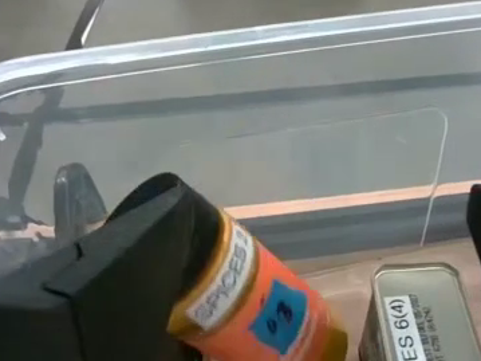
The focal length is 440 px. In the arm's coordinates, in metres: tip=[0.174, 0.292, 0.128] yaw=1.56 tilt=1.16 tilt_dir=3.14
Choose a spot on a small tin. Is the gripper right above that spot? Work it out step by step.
Small tin: at (416, 312)
Going straight down, the gripper lands at: (320, 340)
Gap right in the image: about 0.032 m
Gap up in the image: about -0.003 m
Image right, in the arm's axes = (cos(yaw), sin(yaw)) = (cos(1.56), sin(1.56)) = (0.011, 1.000)
Image up, in the arm's axes = (-sin(yaw), cos(yaw)) = (-1.000, 0.011)
Move = gap right * image right + gap up * image up = 0.032 * (0.011, 1.000) + (-0.003) * (-1.000, 0.011) = (0.003, 0.032) m
New position = tip + move = (0.174, 0.292) + (0.003, 0.032) = (0.177, 0.324) m
Distance to move = sqrt(0.003^2 + 0.032^2) = 0.032 m
Lined up (within 0.02 m)? 0.032 >= 0.02, so no
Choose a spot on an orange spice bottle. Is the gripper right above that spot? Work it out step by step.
Orange spice bottle: at (249, 290)
Going straight down, the gripper lands at: (320, 340)
Gap right in the image: about -0.026 m
Gap up in the image: about 0.006 m
Image right, in the arm's axes = (cos(yaw), sin(yaw)) = (cos(1.56), sin(1.56)) = (0.011, 1.000)
Image up, in the arm's axes = (-sin(yaw), cos(yaw)) = (-1.000, 0.011)
Move = gap right * image right + gap up * image up = -0.026 * (0.011, 1.000) + 0.006 * (-1.000, 0.011) = (-0.006, -0.026) m
New position = tip + move = (0.174, 0.292) + (-0.006, -0.026) = (0.168, 0.266) m
Distance to move = sqrt((-0.006)^2 + (-0.026)^2) = 0.027 m
Lined up (within 0.02 m)? 0.027 >= 0.02, so no
